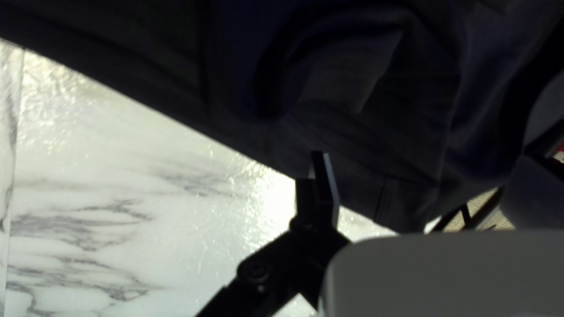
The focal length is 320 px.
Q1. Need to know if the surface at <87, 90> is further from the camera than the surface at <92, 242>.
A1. Nope.

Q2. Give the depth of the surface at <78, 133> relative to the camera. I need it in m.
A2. About 0.191 meters.

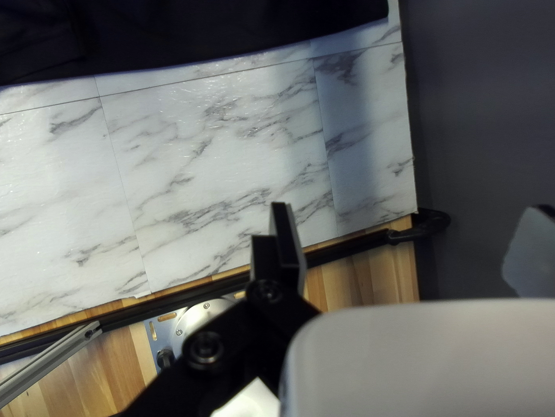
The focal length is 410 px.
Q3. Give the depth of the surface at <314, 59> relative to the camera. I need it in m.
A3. About 0.603 meters.

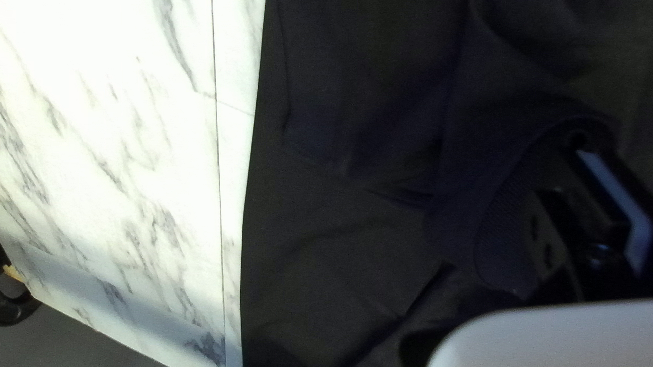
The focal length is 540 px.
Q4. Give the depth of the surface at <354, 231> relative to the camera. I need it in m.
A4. About 0.319 meters.

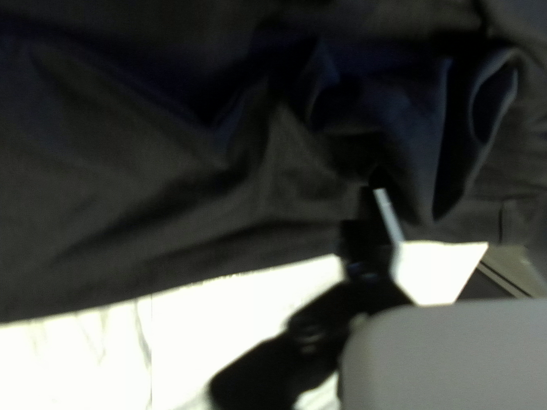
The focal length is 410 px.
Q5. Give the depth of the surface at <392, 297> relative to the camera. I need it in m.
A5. About 0.097 meters.

